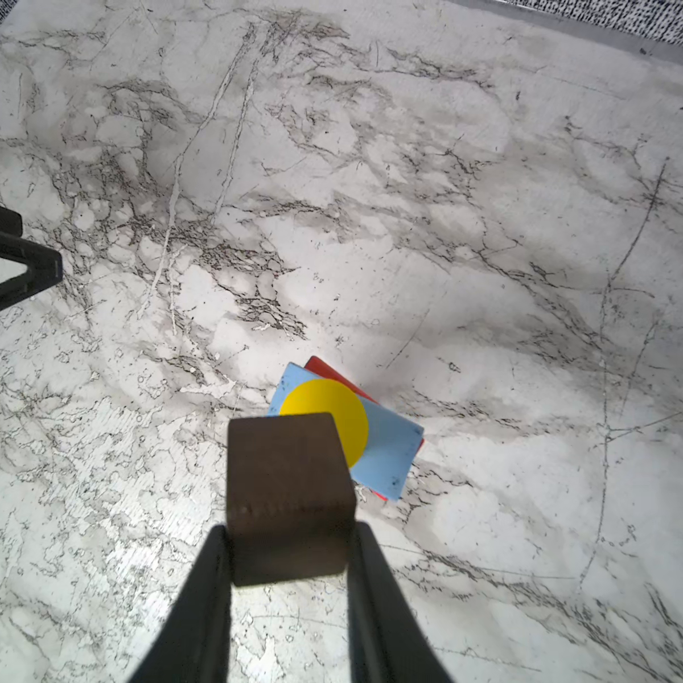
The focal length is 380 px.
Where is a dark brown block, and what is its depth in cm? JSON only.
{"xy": [287, 485], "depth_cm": 9.0}
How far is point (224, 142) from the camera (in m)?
0.367
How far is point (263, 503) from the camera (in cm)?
8.6
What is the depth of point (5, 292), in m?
0.178
